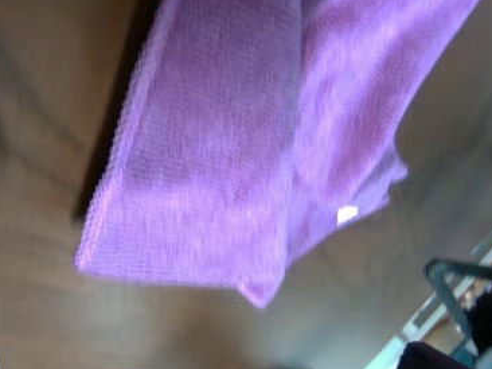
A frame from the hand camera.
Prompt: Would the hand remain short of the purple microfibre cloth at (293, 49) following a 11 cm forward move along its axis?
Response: No.

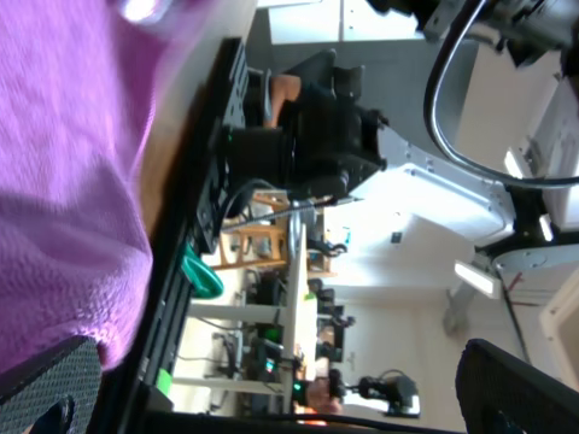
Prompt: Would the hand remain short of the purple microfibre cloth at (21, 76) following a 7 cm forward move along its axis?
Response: Yes.

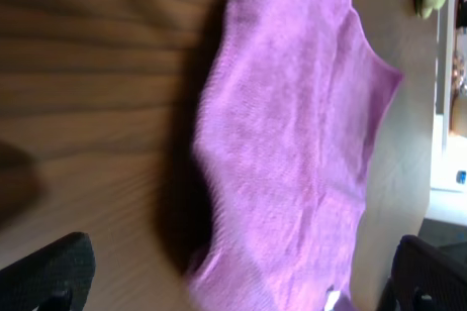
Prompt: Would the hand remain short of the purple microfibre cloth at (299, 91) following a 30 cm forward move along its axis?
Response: No.

